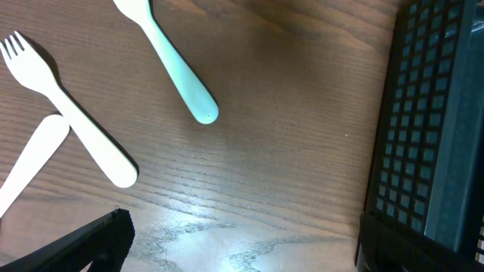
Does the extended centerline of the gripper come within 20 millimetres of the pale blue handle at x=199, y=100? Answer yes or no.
No

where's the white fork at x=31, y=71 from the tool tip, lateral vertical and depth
176 millimetres to the left, 32 millimetres up, 133 millimetres forward

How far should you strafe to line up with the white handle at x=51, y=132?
165 millimetres to the left

